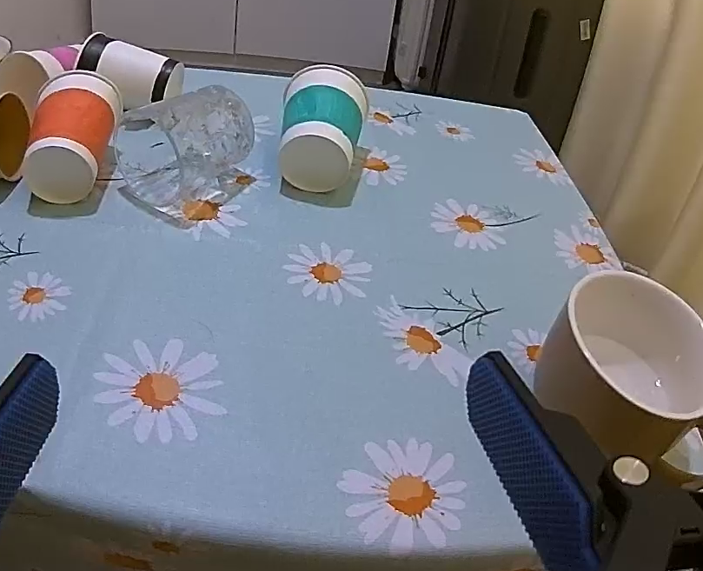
How far is the beige mug at (x=634, y=379) located from the teal cup at (x=319, y=139)? A rough figure will do.

Approximately 0.27 m

Give the depth of the orange cup at (x=72, y=149) relative to the camera. A rough figure will do.

Approximately 0.32 m

Quick one: depth of the teal cup at (x=319, y=139)? A rough figure will do.

Approximately 0.37 m

How far do you reckon the white-and-black cup at (x=130, y=69) is from the orange cup at (x=72, y=149)? A rough figure will do.

Approximately 0.15 m

The beige mug at (x=634, y=379) closer than the white-and-black cup at (x=130, y=69)?

Yep

Of the point at (x=327, y=124) and the point at (x=553, y=38), which has the smaller depth?

The point at (x=327, y=124)

